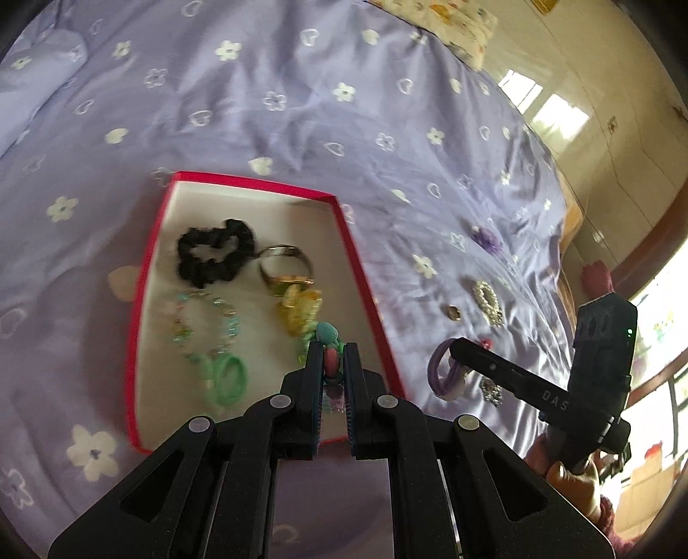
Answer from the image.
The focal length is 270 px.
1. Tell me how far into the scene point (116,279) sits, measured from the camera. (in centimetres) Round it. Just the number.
18
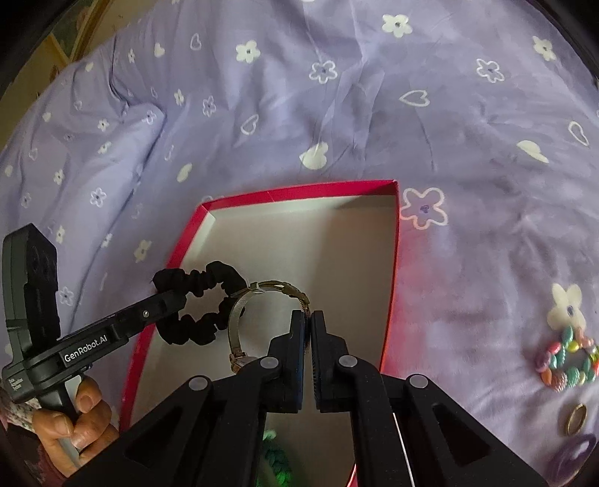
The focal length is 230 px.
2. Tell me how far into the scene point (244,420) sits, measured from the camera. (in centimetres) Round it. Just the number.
5
